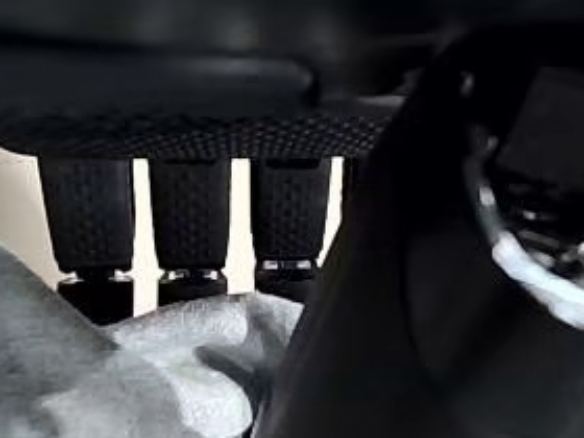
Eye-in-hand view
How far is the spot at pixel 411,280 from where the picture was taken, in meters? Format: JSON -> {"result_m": 0.078}
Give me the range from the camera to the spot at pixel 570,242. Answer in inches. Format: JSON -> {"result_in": 3.0}
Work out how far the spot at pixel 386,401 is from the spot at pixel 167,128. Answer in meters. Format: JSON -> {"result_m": 0.050}
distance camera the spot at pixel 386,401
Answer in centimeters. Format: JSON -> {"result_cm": 8.4}
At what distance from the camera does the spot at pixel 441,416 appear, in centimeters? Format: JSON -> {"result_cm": 8.0}
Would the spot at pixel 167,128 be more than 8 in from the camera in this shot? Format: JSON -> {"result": false}
